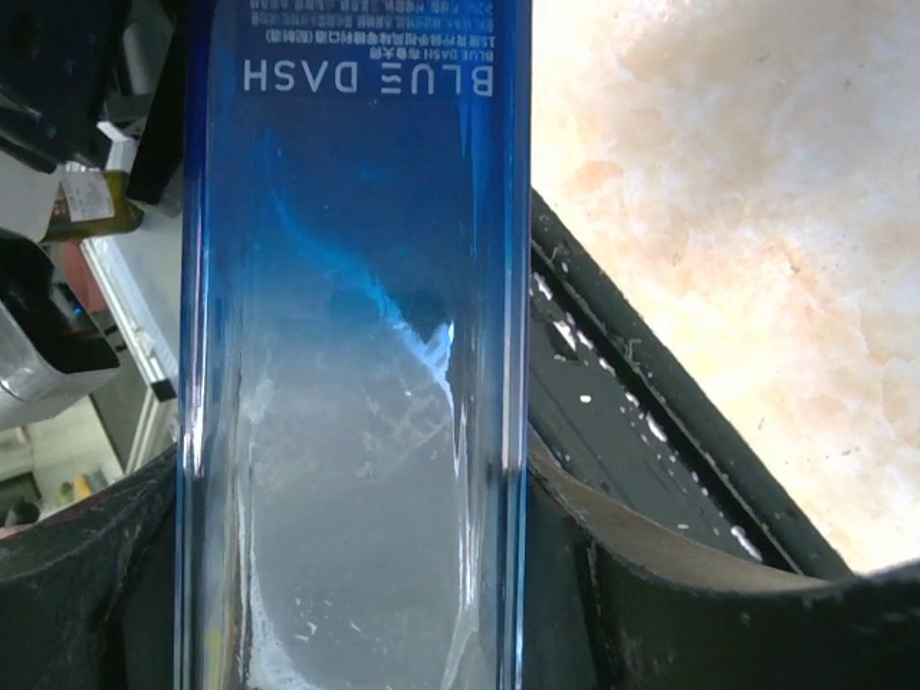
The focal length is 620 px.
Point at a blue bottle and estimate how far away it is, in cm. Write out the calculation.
Location: (358, 230)
Edge pixels: (183, 342), (524, 347)
Size in pixels = √((524 - 183)² + (347 - 342)²) = 341 px
Actual size ≈ 5.6 cm
Depth = focal length · actual size / size in pixels = 620 · 5.6 / 341 = 10.2 cm
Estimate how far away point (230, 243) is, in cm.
10.3
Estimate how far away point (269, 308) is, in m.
0.102
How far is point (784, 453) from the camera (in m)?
0.267
